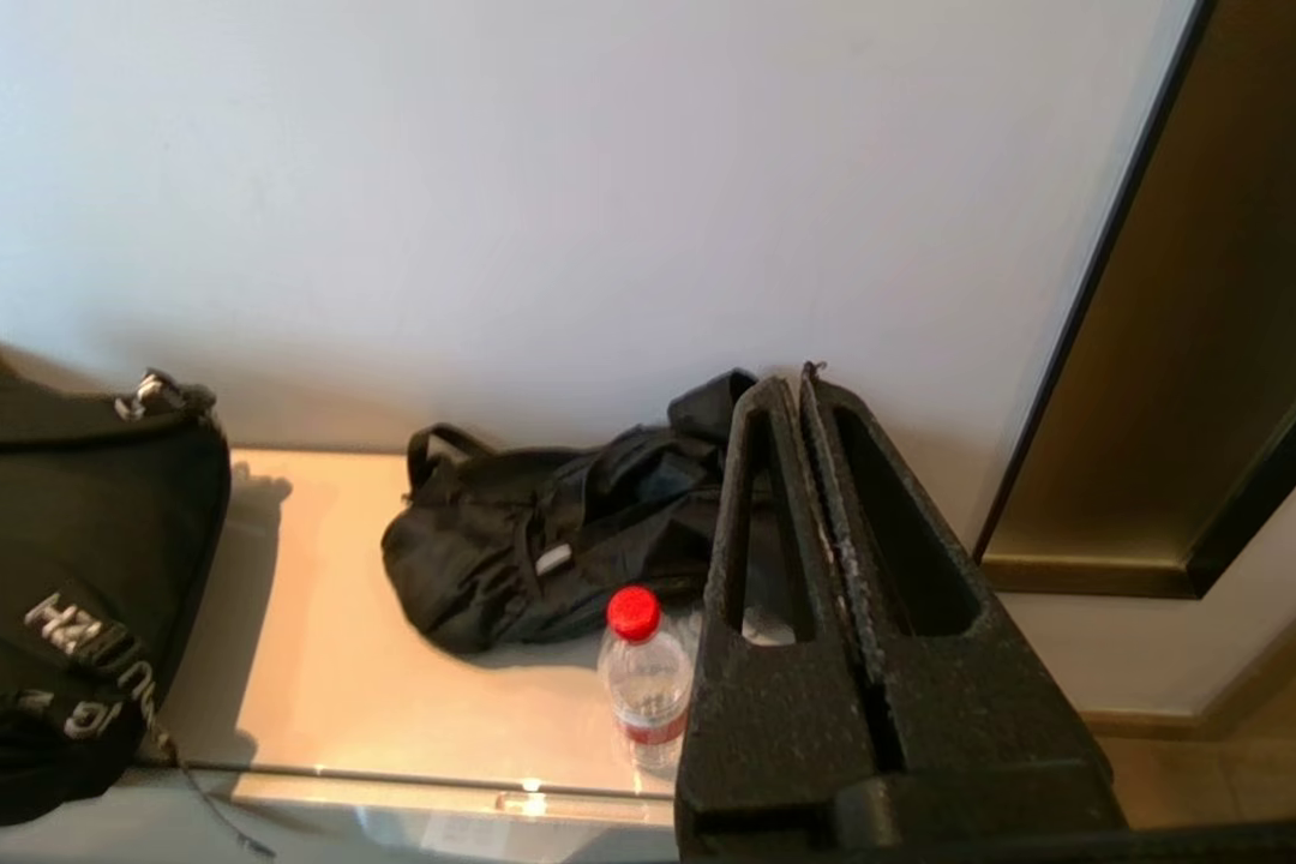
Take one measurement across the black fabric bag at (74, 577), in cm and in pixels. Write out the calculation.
Real size ≈ 33.5 cm
Edge pixels: (74, 396), (74, 798)
Apparent size = 798 - 396 = 402 px
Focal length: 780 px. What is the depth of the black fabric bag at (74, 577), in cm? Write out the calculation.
Distance from the camera = focal length · real size / apparent size = 780 · 33.5 / 402 = 65.0 cm
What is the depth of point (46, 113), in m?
0.615
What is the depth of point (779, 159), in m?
0.597
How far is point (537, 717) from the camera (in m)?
0.673
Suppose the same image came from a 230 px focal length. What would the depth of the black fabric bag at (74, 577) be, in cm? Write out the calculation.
Distance from the camera = focal length · real size / apparent size = 230 · 33.5 / 402 = 19.2 cm
